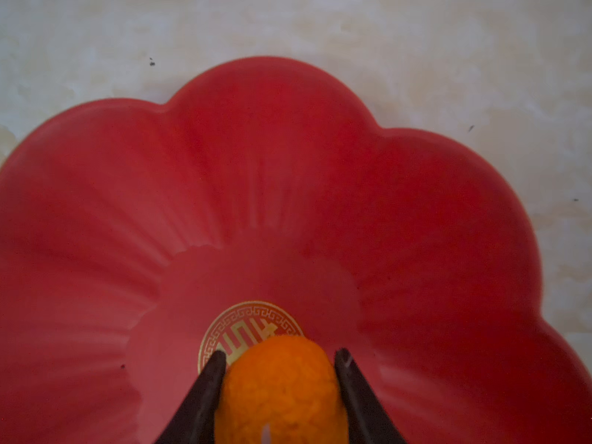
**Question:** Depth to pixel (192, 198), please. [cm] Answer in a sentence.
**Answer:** Seen from the camera, pixel (192, 198) lies at a depth of 12.2 centimeters.

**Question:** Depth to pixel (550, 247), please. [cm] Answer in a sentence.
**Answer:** Seen from the camera, pixel (550, 247) lies at a depth of 15.7 centimeters.

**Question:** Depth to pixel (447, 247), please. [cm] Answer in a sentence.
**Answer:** Seen from the camera, pixel (447, 247) lies at a depth of 11.3 centimeters.

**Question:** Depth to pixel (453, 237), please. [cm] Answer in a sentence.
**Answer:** Seen from the camera, pixel (453, 237) lies at a depth of 11.1 centimeters.

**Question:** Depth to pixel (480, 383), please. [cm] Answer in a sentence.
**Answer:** Seen from the camera, pixel (480, 383) lies at a depth of 11.2 centimeters.

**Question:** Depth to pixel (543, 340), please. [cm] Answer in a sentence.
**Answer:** Seen from the camera, pixel (543, 340) lies at a depth of 9.9 centimeters.

